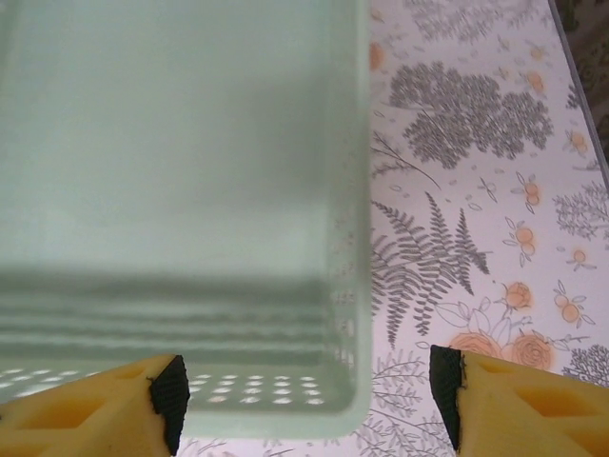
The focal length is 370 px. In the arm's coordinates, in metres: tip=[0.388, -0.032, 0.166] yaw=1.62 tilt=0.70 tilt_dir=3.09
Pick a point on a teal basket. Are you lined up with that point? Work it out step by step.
Teal basket: pixel (185, 200)
Where the gripper would land, going straight down: (291, 343)
Error right in the image ≈ -0.071 m
Error up in the image ≈ 0.095 m
Image right, in the arm's axes = (cos(yaw), sin(yaw)) = (cos(1.62), sin(1.62)) = (-0.049, 0.999)
Image up, in the arm's axes = (-sin(yaw), cos(yaw)) = (-0.999, -0.049)
Move = error right × image right + error up × image up = -0.071 × (-0.049, 0.999) + 0.095 × (-0.999, -0.049) = (-0.091, -0.076) m
Target = tip + move = (0.388, -0.032) + (-0.091, -0.076) = (0.297, -0.108) m
Distance to move = √((-0.091)² + (-0.076)²) = 0.119 m
Lined up (within 0.02 m)? 0.119 ≥ 0.02, so no
